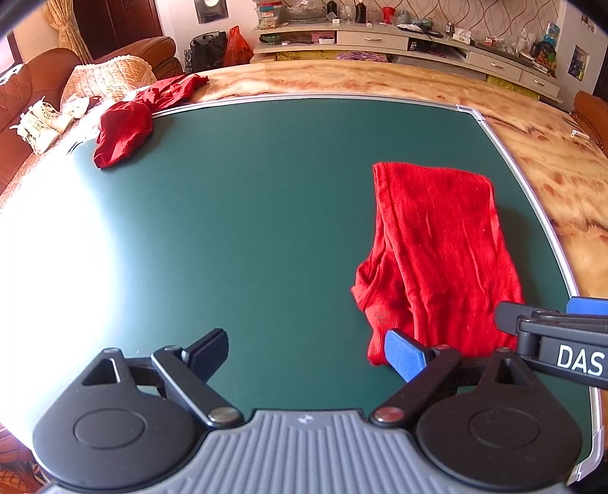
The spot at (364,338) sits 21.3 cm from the camera.
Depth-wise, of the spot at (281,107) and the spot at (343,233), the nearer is the spot at (343,233).
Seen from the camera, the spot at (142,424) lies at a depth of 4.6 cm.
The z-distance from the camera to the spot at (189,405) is 6.2 cm.
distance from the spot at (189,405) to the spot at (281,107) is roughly 45.8 cm
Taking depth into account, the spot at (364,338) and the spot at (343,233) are 10.5 cm apart.
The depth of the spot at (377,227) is 25.8 cm.
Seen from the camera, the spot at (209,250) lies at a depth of 26.6 cm.
